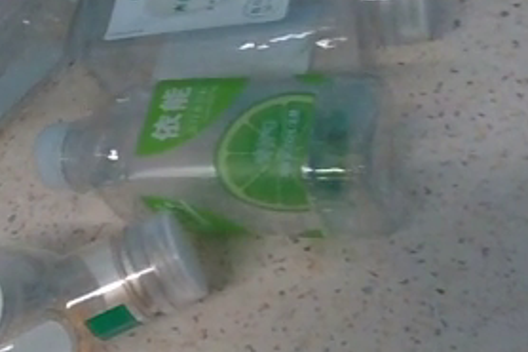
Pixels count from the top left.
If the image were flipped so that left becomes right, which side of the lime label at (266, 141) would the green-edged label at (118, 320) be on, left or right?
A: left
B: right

B

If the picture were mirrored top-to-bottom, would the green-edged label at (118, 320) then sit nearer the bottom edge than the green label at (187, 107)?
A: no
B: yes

A

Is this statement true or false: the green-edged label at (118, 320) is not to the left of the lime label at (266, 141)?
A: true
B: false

B

